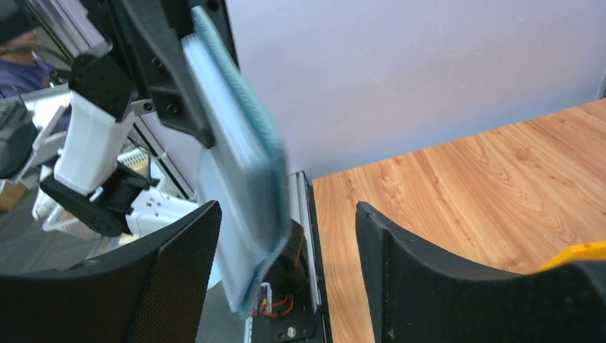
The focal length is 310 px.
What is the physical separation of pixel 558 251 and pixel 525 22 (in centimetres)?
43.7

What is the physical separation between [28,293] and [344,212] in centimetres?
61.3

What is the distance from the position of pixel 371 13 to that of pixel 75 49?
54.8 centimetres

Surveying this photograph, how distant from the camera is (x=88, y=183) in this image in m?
0.404

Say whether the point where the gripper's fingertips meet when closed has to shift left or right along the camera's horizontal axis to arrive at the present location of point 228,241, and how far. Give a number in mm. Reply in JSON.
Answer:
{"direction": "left", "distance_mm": 35}

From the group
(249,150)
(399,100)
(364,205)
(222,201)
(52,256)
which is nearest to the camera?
(249,150)

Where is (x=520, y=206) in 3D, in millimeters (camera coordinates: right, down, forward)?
(378, 64, 523)

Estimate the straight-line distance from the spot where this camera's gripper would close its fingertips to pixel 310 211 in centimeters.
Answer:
55.0

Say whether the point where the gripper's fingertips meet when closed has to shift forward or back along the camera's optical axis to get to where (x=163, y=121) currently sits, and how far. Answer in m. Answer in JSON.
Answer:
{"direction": "forward", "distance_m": 0.049}

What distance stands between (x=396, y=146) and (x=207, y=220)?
2.262 ft

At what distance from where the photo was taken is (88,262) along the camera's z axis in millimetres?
74

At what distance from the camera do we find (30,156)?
0.421m

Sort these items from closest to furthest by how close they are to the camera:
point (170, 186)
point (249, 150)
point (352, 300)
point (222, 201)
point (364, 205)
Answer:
point (249, 150), point (364, 205), point (222, 201), point (352, 300), point (170, 186)

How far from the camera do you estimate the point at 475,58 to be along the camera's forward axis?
24.89 inches

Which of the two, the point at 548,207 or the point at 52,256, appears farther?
the point at 52,256

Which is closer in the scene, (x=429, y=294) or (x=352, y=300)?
(x=429, y=294)

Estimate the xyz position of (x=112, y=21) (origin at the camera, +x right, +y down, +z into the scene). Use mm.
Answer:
(-156, -123, 252)

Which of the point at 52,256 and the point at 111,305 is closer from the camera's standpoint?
the point at 111,305

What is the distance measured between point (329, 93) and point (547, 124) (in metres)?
0.470

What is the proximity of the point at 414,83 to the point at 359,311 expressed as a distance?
0.469m

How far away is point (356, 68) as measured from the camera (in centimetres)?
63.2

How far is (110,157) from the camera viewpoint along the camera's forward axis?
15.11 inches

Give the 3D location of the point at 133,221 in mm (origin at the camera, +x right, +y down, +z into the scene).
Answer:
(-239, 74, 440)

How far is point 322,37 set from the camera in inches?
23.30

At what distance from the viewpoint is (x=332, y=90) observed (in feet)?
2.160

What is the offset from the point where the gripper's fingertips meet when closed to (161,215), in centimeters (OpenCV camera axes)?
(-19.4, 4.6, 29.1)

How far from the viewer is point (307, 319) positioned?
0.478 metres
